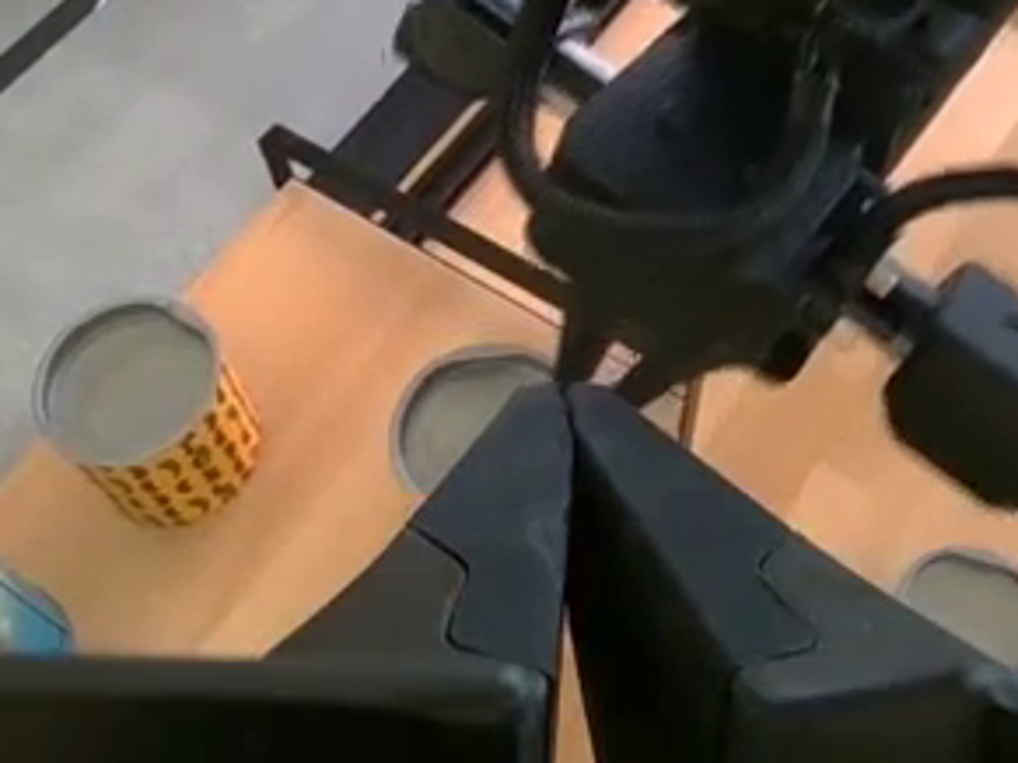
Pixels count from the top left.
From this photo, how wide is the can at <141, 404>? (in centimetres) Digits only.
8.3
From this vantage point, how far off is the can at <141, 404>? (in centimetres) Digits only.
38.3
